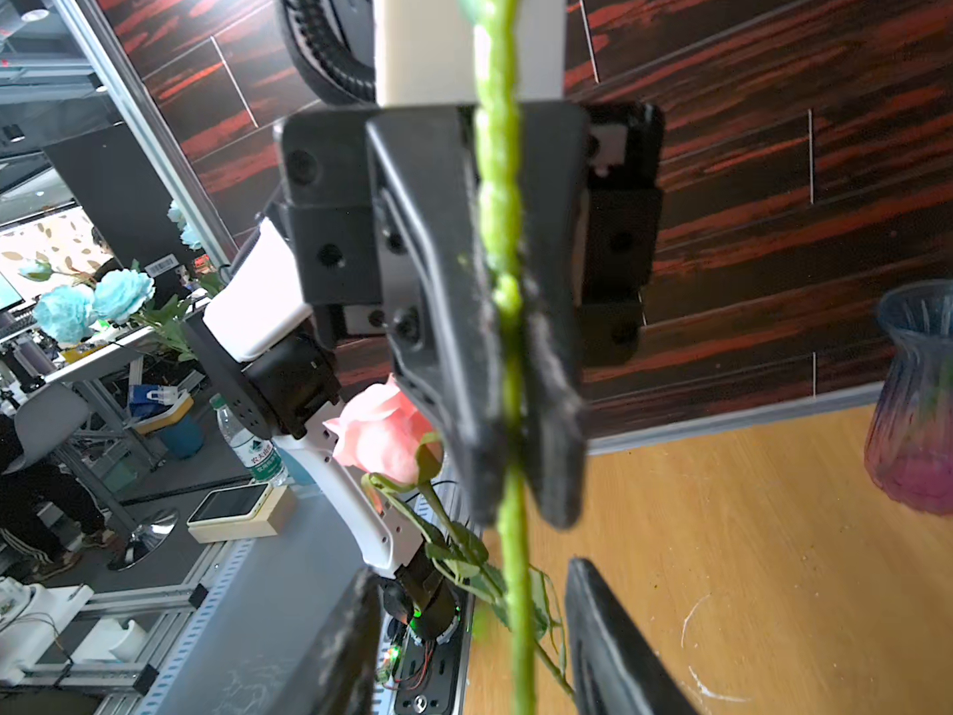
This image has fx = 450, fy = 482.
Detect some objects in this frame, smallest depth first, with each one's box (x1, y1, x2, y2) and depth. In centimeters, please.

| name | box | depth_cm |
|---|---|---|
| blue flower | [33, 286, 97, 346] | 63.3 |
| blue flower | [94, 270, 155, 324] | 66.1 |
| smartphone | [188, 482, 271, 524] | 90.8 |

